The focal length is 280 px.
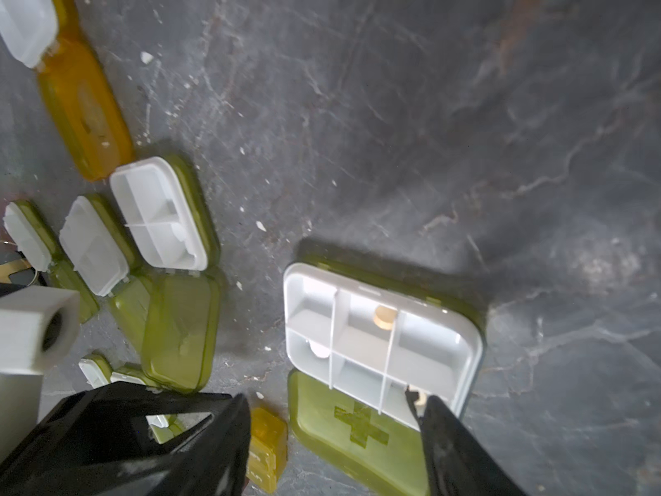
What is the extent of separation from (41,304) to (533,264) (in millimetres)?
210

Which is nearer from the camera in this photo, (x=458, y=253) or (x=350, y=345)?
(x=458, y=253)

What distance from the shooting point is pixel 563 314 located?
0.329 ft

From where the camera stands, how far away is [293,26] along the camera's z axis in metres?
0.111

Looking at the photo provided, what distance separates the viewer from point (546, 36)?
77mm

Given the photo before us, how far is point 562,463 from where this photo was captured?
4.80 inches

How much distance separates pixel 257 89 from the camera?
0.422 feet

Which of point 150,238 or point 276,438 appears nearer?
point 150,238

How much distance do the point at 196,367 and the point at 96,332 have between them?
303 millimetres

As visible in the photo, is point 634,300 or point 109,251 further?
point 109,251

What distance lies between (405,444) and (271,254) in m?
0.130

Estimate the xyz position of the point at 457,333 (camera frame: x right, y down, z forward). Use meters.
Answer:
(0.052, 0.033, 0.112)

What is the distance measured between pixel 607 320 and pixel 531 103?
7.5 centimetres

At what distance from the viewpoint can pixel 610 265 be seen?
0.290ft

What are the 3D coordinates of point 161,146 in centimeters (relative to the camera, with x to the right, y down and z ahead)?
(-10.4, -5.8, 17.5)

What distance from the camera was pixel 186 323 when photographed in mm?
190

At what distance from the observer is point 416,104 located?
0.099 m
